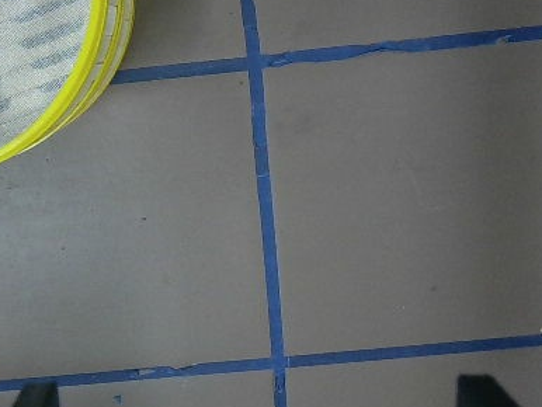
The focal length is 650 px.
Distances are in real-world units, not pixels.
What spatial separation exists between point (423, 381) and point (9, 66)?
0.392 meters

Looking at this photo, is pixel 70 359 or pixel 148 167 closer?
pixel 148 167

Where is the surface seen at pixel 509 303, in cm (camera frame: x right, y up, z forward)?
(18.2, -7.6, 53.0)

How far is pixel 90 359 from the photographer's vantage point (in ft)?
1.700

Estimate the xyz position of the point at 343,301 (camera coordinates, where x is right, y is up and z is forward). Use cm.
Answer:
(5.5, -7.5, 51.9)

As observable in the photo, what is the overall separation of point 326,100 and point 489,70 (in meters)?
0.117

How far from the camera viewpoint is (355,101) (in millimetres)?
478

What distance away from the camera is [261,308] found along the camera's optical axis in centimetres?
51.6

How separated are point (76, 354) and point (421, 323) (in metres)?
0.272

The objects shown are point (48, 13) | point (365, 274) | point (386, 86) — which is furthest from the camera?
point (365, 274)

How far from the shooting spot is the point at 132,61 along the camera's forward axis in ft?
1.501

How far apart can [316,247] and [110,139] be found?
17.6 centimetres

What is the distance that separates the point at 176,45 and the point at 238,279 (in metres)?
0.184

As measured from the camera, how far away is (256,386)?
53.4cm

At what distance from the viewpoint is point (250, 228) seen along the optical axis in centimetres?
49.8

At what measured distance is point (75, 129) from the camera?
0.468 meters

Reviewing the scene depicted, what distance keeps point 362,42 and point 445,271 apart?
0.186 meters

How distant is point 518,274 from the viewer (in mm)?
524

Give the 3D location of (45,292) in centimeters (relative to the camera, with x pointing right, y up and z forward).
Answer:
(-17.5, -7.0, 50.0)

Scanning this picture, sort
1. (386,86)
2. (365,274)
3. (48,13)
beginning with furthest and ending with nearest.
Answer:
(365,274)
(386,86)
(48,13)

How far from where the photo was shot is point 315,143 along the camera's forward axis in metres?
0.484

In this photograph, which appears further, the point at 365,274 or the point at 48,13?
the point at 365,274

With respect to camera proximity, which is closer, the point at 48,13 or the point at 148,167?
the point at 48,13
